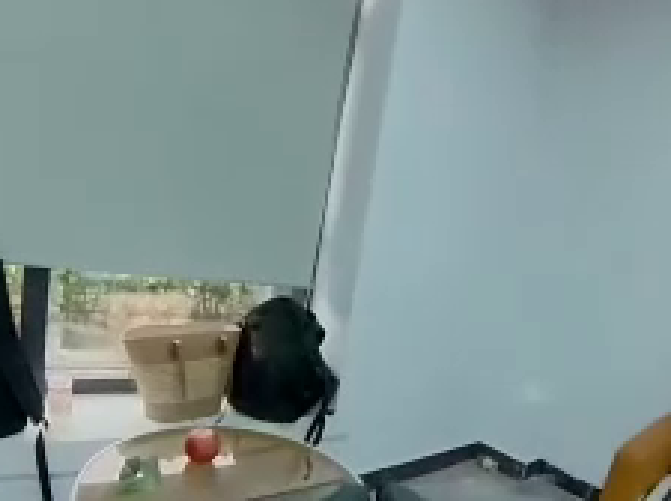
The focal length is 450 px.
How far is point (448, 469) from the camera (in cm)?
208.2
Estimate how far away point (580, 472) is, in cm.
193.4
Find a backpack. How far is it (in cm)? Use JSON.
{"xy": [275, 383], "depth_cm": 133.6}
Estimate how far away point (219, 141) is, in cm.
139.2
